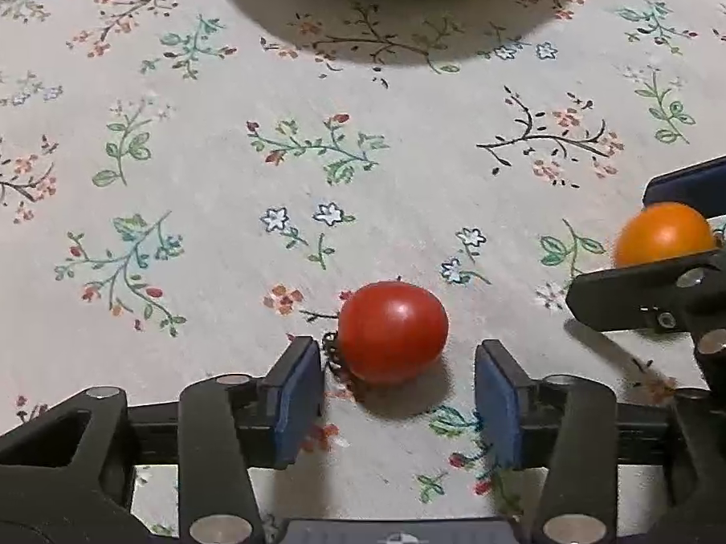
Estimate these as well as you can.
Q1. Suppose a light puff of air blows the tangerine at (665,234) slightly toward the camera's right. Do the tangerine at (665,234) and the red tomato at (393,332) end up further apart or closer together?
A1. further apart

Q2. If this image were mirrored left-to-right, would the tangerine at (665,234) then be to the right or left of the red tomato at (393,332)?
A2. left

